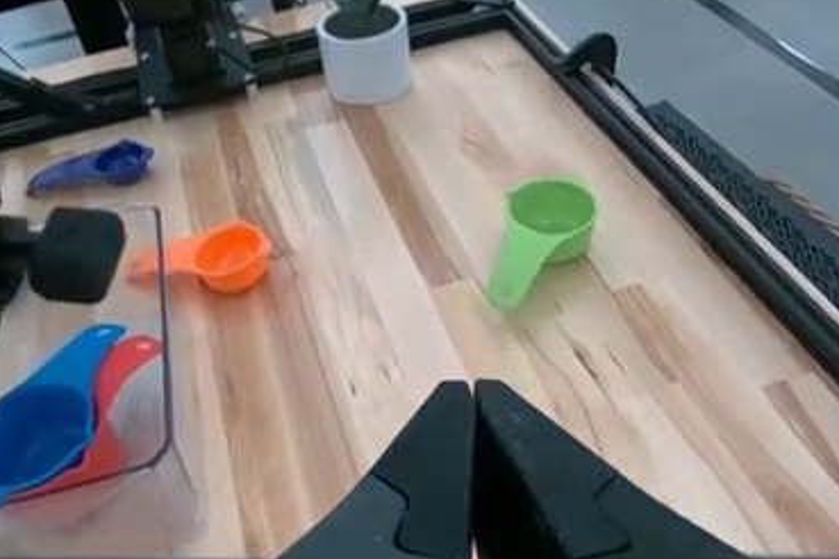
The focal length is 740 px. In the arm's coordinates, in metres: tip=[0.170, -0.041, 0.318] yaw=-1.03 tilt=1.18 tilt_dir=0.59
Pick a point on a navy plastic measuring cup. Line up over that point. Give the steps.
Navy plastic measuring cup: pixel (30, 435)
Where the gripper would land: below the picture
Gap right in the picture ≈ -0.269 m
Gap up in the picture ≈ 0.203 m
Picture right, in the arm's axes = (cos(yaw), sin(yaw)) = (cos(-1.03), sin(-1.03)) = (0.515, -0.857)
Picture up, in the arm's axes = (-sin(yaw), cos(yaw)) = (0.857, 0.515)
Move = gap right × picture right + gap up × picture up = -0.269 × (0.515, -0.857) + 0.203 × (0.857, 0.515) = (0.035, 0.335) m
New position = tip + move = (0.170, -0.041) + (0.035, 0.335) = (0.205, 0.294) m
Distance to move = √(0.035² + 0.335²) = 0.337 m
Lined up before the move (within 0.02 m)? 0.337 ≥ 0.02, so no
